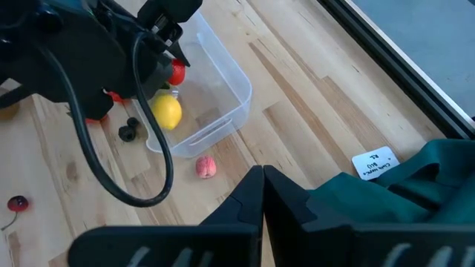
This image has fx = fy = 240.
If someone who confuses left with right were asked to point at the object on the right here, which would they point at, the dark berry or the pink fruit at [206, 167]?
1. the pink fruit
2. the dark berry
2

To push the dark berry closer to the pink fruit at [206, 167], which way in the camera image should the gripper shove it, left or right?
1. left
2. right
2

